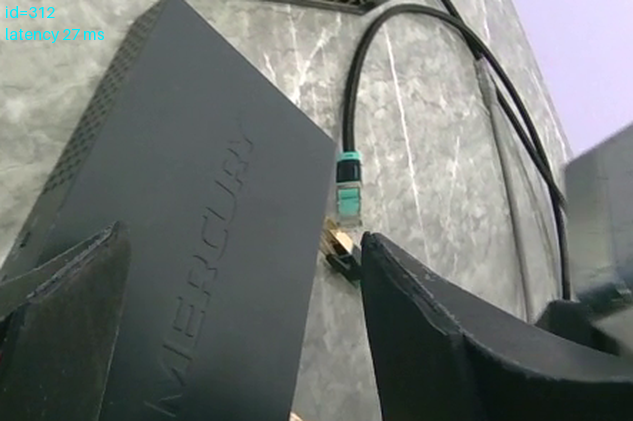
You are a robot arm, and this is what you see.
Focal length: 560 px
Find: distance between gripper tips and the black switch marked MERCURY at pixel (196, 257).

3.2 cm

